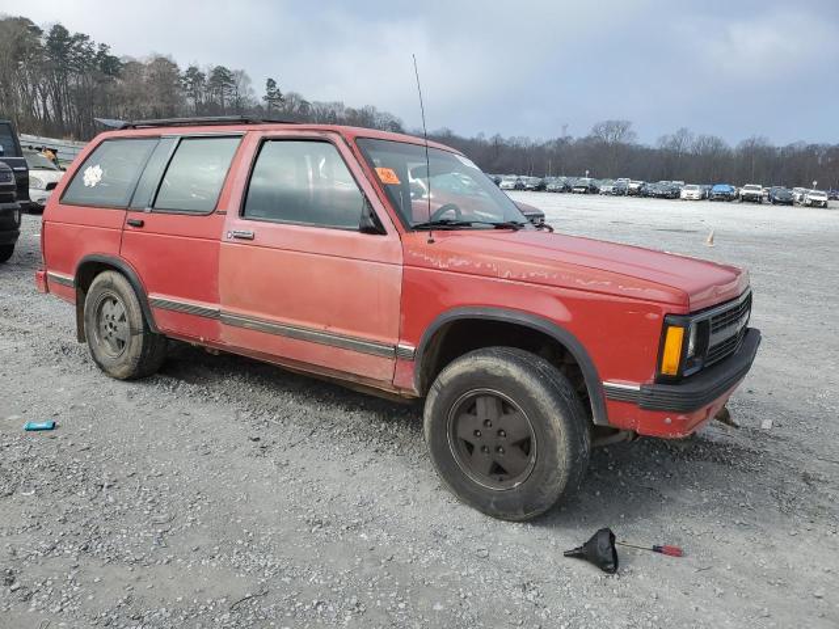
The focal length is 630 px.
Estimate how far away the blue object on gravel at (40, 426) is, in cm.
393.0
